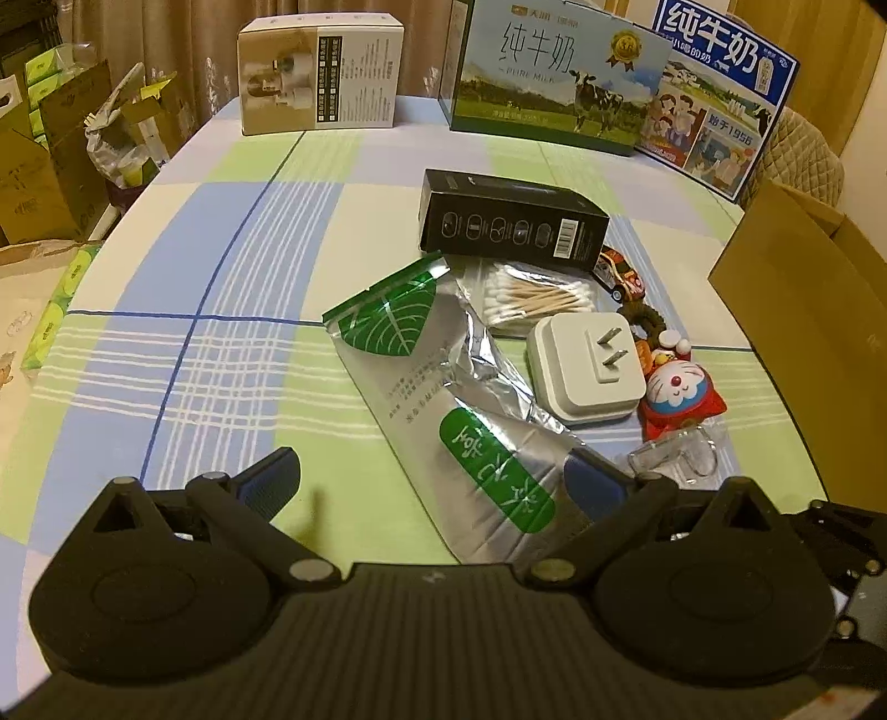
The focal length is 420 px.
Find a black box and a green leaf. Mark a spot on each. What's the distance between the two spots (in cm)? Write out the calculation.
Black box: pixel (482, 216), depth ≈ 25.7 cm
Green leaf: pixel (386, 326), depth ≈ 21.7 cm
Difference across the image ≈ 9.3 cm
Depth difference = 25.7 - 21.7 = 4.0 cm
Total distance = √(difference across the image² + depth difference²) = √(9.3² + 4.0²) = 10.1 cm
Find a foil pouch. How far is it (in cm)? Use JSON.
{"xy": [506, 486], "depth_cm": 16.3}
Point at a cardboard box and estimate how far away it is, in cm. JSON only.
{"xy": [319, 71], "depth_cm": 36.2}
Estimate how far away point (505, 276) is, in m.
0.272
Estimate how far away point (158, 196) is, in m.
0.316
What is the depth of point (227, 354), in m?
0.227
